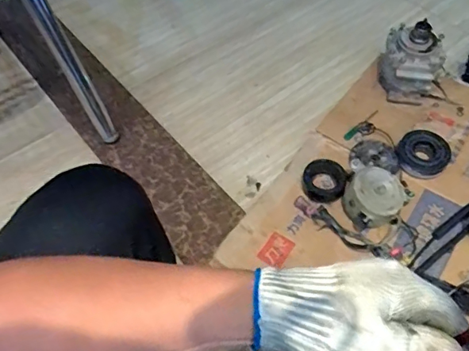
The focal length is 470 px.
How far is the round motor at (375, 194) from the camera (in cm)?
88.0
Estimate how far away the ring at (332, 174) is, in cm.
94.2
